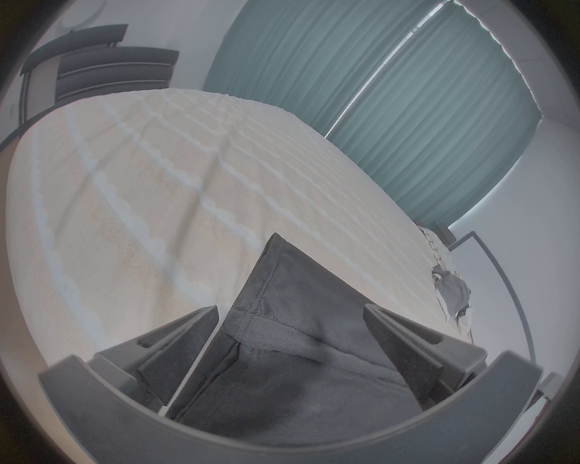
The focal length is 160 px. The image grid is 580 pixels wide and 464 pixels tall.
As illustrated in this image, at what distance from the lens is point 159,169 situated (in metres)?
0.144

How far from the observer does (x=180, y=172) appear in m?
0.158

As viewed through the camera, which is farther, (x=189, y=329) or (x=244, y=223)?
(x=244, y=223)

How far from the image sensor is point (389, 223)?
54.6 centimetres

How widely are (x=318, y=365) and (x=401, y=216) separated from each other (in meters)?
1.061

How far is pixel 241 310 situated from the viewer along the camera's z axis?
110 millimetres

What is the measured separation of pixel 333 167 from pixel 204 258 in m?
0.548

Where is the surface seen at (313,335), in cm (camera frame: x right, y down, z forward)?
(2.2, 9.3, 12.6)

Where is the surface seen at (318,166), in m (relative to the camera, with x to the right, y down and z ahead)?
(0.090, -0.201, 0.452)

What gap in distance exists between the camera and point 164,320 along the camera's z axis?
3.22 inches

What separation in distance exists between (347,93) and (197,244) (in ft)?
5.601

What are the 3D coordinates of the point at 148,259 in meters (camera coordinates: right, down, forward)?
(-0.108, 0.021, 0.095)

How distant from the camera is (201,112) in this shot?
0.960 feet

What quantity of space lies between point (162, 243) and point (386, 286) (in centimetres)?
34.5

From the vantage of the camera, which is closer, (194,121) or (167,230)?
(167,230)

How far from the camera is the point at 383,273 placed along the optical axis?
284 millimetres

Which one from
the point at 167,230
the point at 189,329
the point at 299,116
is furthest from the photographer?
the point at 299,116

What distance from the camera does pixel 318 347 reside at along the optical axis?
0.120m

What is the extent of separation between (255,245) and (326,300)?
0.316 ft

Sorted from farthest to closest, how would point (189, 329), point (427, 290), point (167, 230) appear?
point (427, 290) > point (167, 230) > point (189, 329)

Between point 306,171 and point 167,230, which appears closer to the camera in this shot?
point 167,230

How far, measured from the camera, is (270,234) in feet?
0.606

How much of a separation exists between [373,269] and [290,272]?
19.7cm
